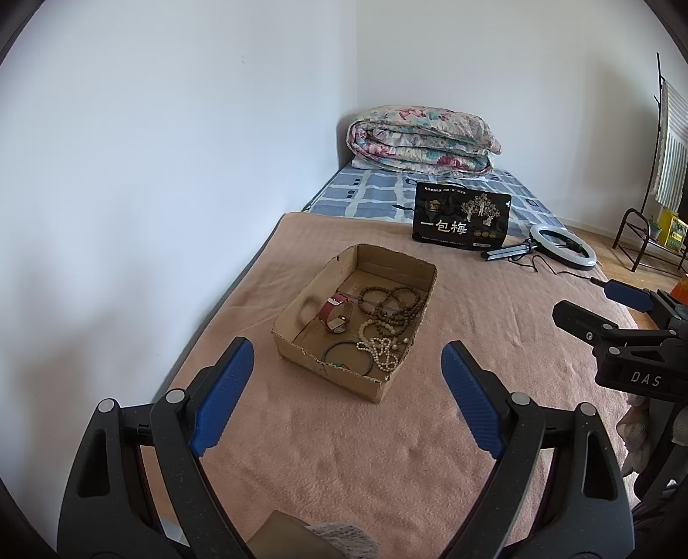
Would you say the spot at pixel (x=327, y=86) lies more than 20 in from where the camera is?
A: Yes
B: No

A

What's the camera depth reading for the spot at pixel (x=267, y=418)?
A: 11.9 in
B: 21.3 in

A

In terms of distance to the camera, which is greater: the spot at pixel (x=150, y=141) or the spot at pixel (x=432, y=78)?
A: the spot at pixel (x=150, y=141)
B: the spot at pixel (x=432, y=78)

B

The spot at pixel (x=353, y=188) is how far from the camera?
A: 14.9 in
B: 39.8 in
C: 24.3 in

B

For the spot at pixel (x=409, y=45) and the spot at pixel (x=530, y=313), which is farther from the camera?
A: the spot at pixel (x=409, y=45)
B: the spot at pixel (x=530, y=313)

A

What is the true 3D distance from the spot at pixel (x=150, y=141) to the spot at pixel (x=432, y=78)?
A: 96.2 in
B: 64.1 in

B

